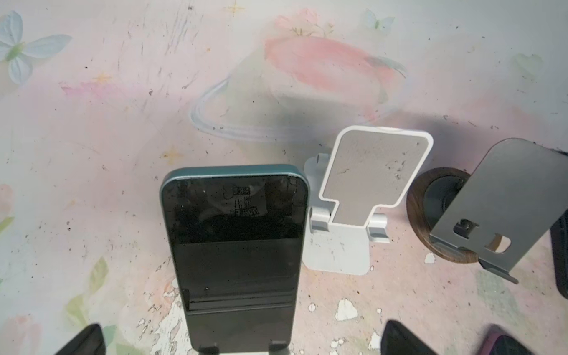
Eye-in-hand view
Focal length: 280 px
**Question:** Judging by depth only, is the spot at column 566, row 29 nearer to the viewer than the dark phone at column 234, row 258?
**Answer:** nope

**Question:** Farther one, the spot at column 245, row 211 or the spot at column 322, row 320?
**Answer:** spot at column 322, row 320

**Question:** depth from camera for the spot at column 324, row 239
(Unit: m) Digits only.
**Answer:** 0.285

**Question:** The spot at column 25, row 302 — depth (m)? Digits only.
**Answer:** 0.230

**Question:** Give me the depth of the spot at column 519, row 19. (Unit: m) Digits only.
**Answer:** 0.425

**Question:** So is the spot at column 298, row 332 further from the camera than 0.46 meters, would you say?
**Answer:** nope

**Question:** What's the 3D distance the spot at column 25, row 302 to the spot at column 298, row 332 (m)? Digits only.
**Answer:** 0.253

